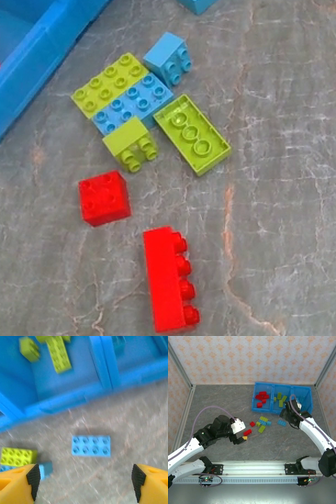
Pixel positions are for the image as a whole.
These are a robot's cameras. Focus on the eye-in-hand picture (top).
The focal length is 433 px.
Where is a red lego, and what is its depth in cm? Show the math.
Position in the image: (169, 279)
Endpoints: (164, 227), (177, 331)
Apparent span = √((177 − 164)² + (331 − 227)²) = 105 px
Real span ≈ 6.4 cm
Distance = focal length × real span / apparent span = 433 × 6.4 / 105 = 26.4 cm
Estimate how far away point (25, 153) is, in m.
0.371
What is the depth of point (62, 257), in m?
0.323
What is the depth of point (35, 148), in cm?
37.1
